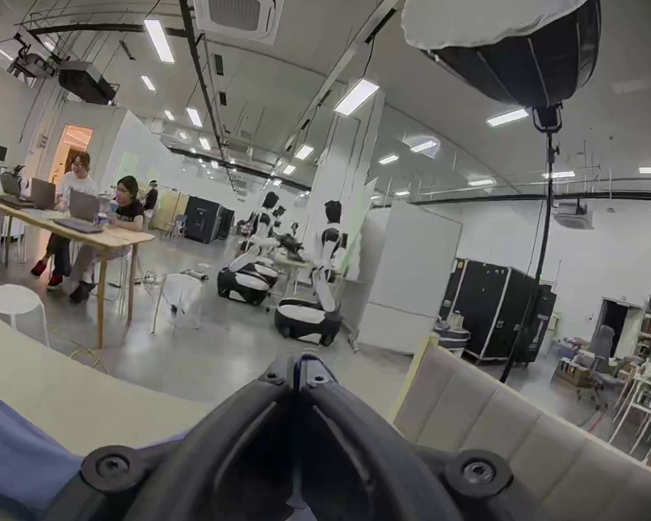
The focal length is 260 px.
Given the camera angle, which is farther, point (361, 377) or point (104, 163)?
point (104, 163)

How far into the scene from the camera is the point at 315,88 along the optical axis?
227.26 inches

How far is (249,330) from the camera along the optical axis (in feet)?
8.36

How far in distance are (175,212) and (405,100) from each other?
6971 mm

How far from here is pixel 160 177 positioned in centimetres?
715.1

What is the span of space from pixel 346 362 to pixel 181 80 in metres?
8.33

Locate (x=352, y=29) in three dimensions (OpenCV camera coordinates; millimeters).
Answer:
(600, -4171, 3494)

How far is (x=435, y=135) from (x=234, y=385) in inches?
309.15

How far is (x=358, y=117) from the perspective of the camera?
554.8 centimetres

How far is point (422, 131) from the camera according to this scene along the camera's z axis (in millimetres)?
6623

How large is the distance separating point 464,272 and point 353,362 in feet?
8.72

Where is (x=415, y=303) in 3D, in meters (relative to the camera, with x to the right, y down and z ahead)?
(1.078, 0.514, 2.989)

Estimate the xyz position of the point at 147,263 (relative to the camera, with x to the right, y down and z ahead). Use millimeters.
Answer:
(-2698, 80, 3367)

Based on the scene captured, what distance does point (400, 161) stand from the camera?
763.5 cm

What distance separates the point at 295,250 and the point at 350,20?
4.22m

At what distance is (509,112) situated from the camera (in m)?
4.33

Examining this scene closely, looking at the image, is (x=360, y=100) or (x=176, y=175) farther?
(x=176, y=175)

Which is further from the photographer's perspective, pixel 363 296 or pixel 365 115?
pixel 365 115

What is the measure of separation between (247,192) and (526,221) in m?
8.08

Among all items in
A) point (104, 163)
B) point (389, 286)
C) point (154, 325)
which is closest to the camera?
point (154, 325)

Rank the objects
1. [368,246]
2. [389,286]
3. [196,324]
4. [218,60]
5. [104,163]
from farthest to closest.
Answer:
[218,60]
[104,163]
[368,246]
[389,286]
[196,324]

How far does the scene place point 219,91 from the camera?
21.696 feet

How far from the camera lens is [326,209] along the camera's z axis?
9.207 feet
